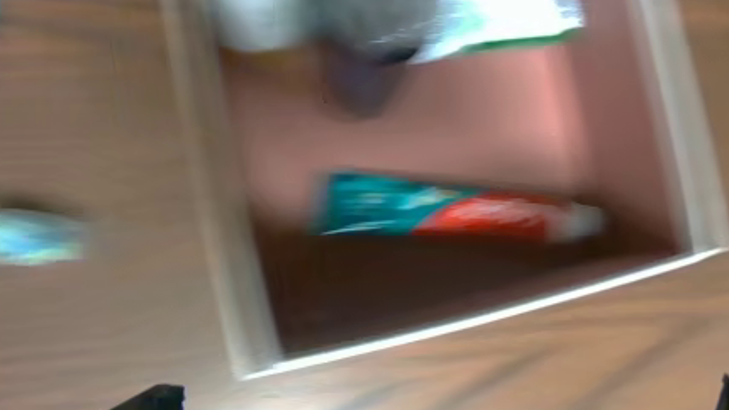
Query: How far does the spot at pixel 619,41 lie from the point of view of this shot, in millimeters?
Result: 257 millimetres.
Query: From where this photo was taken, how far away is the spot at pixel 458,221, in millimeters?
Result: 290 millimetres.
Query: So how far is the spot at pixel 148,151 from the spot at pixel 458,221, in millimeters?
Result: 157 millimetres.
